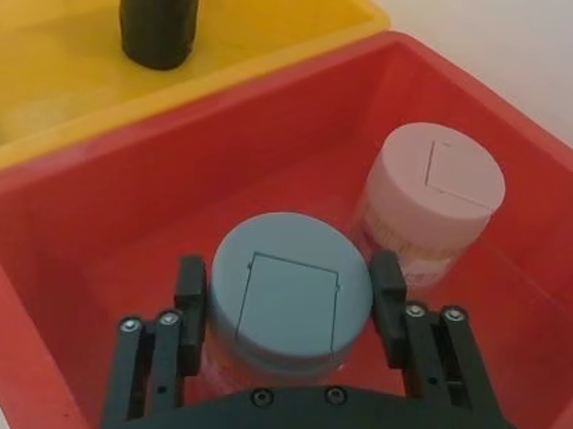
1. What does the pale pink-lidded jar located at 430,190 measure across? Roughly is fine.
2 in.
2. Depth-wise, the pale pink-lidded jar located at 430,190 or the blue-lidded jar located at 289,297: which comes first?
The blue-lidded jar.
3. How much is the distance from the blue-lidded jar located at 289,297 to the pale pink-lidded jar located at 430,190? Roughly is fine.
3 in.
